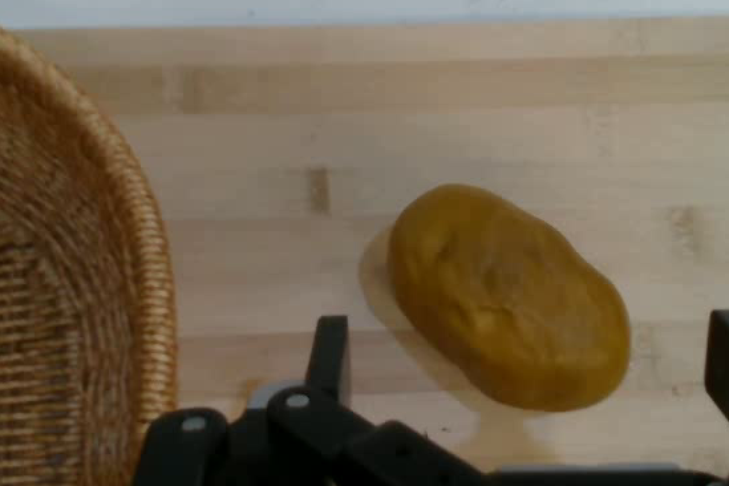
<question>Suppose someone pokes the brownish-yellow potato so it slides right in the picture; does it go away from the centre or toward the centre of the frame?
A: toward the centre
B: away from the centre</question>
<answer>B</answer>
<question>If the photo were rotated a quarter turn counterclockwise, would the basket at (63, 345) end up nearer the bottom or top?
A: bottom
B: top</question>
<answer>A</answer>
